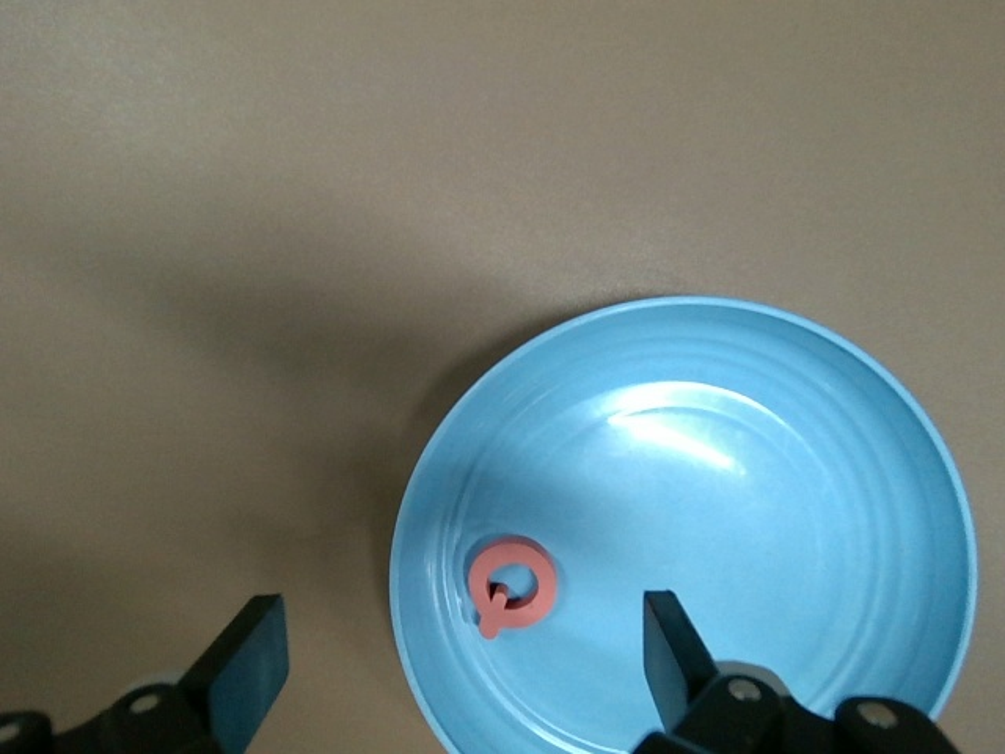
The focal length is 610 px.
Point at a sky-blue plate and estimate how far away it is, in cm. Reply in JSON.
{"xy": [817, 470], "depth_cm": 22.1}
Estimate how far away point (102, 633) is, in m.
0.230
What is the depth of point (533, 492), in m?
0.222
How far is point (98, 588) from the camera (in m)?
0.229
